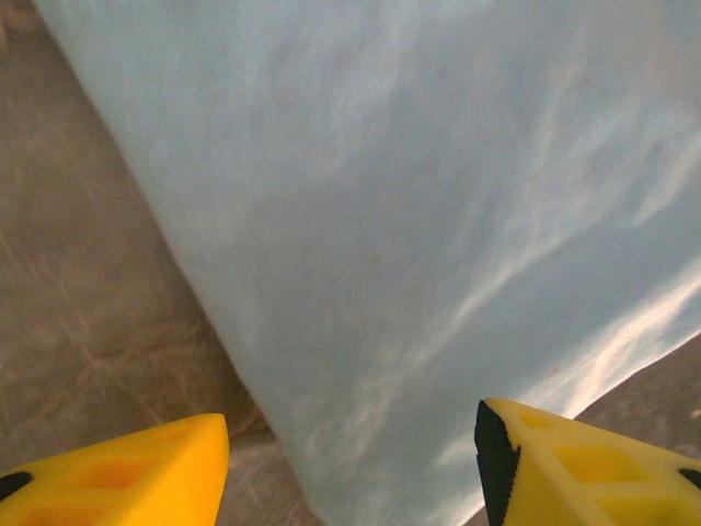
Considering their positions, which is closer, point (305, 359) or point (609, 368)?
point (305, 359)

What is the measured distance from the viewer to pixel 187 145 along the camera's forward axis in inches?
4.70

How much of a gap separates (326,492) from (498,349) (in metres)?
0.074

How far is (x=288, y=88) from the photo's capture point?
0.128 metres

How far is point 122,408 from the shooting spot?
11.6 centimetres

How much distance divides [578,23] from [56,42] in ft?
0.559

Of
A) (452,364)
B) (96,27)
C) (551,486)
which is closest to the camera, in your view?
(551,486)

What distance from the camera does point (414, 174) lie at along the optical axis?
14.1 cm

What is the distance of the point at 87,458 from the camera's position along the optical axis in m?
0.071

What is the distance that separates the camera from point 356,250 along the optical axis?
0.443 feet

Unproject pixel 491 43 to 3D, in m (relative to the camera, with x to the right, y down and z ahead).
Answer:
(0.051, -0.077, 0.149)

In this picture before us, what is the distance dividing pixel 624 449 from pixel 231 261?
3.93 inches

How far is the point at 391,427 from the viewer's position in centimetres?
13.9

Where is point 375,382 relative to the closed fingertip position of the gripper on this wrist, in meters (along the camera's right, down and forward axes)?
(0.008, 0.003, 0.044)

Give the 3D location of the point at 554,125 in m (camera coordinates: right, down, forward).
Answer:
(0.077, -0.051, 0.158)

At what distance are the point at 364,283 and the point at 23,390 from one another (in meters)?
0.096

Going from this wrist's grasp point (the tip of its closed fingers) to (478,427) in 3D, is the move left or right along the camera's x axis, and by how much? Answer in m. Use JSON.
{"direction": "right", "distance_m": 0.027}

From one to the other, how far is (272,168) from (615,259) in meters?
0.128

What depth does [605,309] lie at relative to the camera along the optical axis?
15.5 centimetres

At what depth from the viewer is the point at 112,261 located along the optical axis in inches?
4.52

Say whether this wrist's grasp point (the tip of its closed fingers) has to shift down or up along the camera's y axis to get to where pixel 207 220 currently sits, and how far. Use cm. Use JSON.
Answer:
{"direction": "up", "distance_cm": 4.7}

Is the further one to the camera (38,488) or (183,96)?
(183,96)

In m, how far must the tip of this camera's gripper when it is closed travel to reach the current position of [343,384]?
0.041

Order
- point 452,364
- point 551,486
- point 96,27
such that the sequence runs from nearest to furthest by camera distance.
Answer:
point 551,486
point 96,27
point 452,364

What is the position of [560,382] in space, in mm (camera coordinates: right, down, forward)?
(75, 42, 150)

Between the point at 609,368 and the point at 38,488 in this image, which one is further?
the point at 609,368

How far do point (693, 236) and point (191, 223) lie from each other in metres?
0.180
